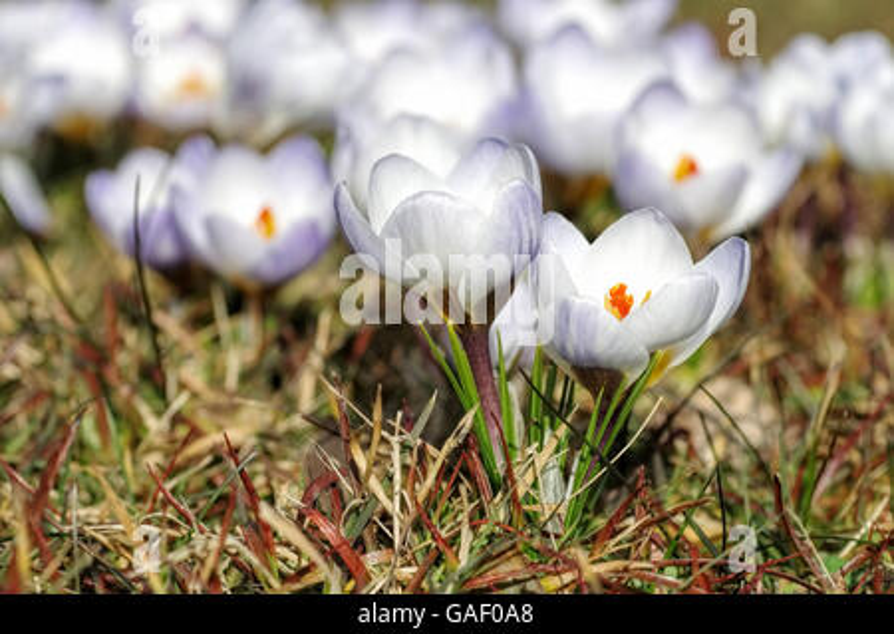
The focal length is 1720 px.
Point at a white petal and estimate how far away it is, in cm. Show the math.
Position in the image: (728, 291)
Edges: (678, 364), (744, 241)
Size in the image = √((744 - 678)² + (364 - 241)²) = 140 px
Physical size ≈ 3.0 cm
Distance = focal length · physical size / size in the image = 1720 · 3.0 / 140 = 36.9 cm
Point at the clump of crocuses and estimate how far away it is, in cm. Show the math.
Position in the image: (221, 207)
Edges: (88, 201), (334, 215)
Size in the image = √((334 - 88)² + (215 - 201)²) = 246 px
Physical size ≈ 7.5 cm
Distance = focal length · physical size / size in the image = 1720 · 7.5 / 246 = 52.4 cm
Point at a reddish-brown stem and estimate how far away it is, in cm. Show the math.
Position in the image: (483, 382)
Edges: (471, 326), (501, 462)
Size in the image = √((501 - 471)² + (462 - 326)²) = 139 px
Physical size ≈ 3.1 cm
Distance = focal length · physical size / size in the image = 1720 · 3.1 / 139 = 38.4 cm
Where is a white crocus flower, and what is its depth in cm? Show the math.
Position in the image: (632, 295)
Edges: (539, 303), (745, 283)
Size in the image = √((745 - 539)² + (303 - 283)²) = 207 px
Physical size ≈ 4.5 cm
Distance = focal length · physical size / size in the image = 1720 · 4.5 / 207 = 37.4 cm
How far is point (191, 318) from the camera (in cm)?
56.4
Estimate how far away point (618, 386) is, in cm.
37.7
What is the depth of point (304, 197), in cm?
52.2
